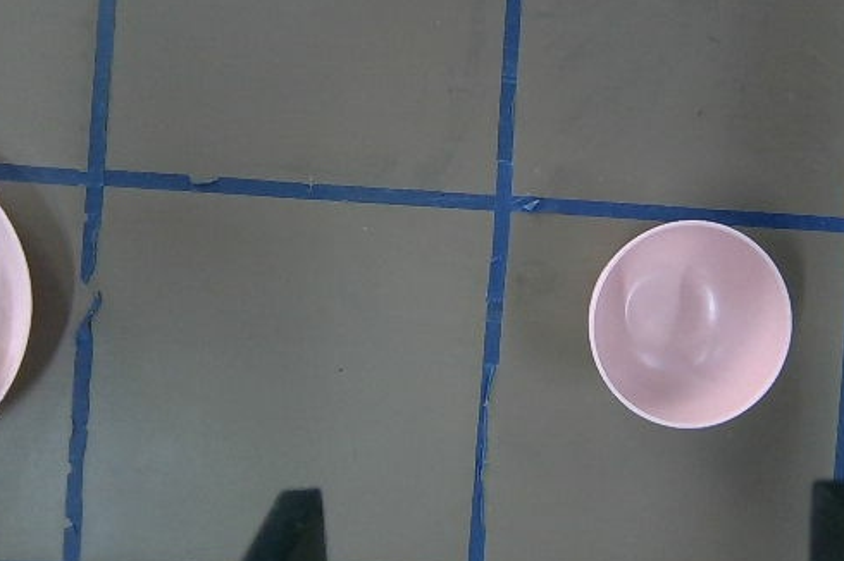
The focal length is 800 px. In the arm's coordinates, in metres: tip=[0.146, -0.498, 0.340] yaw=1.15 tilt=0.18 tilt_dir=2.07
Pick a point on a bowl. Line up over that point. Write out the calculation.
Bowl: pixel (689, 315)
Where the gripper would land: (467, 333)
Offset right in the picture ≈ 0.141 m
Offset up in the picture ≈ 0.007 m
Picture right, in the arm's axes = (cos(yaw), sin(yaw)) = (cos(1.15), sin(1.15)) = (0.408, 0.913)
Picture up, in the arm's axes = (-sin(yaw), cos(yaw)) = (-0.913, 0.408)
Move = offset right × picture right + offset up × picture up = 0.141 × (0.408, 0.913) + 0.007 × (-0.913, 0.408) = (0.051, 0.132) m
Target = tip + move = (0.146, -0.498) + (0.051, 0.132) = (0.197, -0.366) m
Length of the move = √(0.051² + 0.132²) = 0.142 m
Lined up to begin with (within 0.02 m)? 0.142 ≥ 0.02, so no
